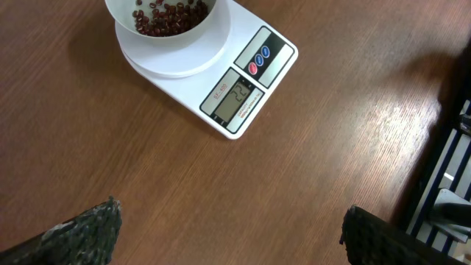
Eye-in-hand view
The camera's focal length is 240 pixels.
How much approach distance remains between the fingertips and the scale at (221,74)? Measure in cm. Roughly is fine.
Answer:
Approx. 23 cm.
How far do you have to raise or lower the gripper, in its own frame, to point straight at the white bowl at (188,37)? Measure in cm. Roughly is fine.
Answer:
5 cm up.
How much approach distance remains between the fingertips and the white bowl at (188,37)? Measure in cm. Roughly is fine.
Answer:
Approx. 20 cm.
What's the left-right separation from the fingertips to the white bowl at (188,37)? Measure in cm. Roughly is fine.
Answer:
5 cm left.
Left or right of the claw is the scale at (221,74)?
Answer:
Left.
